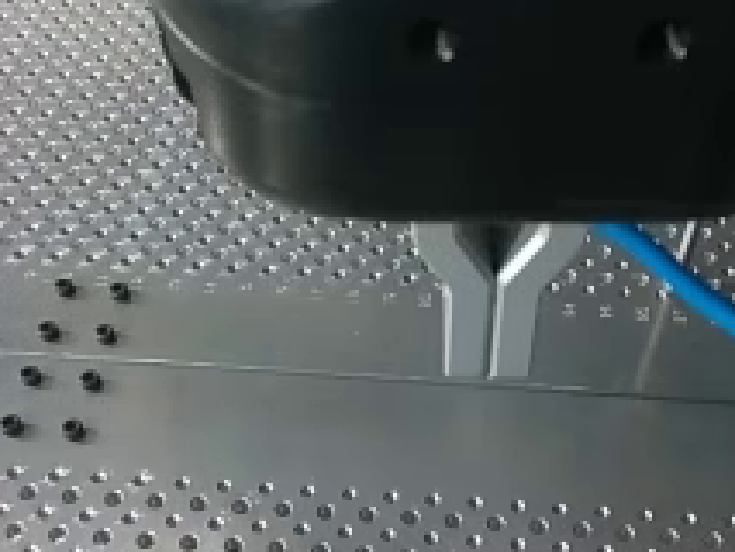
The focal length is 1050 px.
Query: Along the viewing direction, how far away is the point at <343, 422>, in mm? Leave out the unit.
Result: 523
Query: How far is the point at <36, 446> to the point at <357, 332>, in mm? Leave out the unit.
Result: 170
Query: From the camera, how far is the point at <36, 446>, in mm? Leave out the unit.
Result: 517
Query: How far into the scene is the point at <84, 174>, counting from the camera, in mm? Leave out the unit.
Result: 646
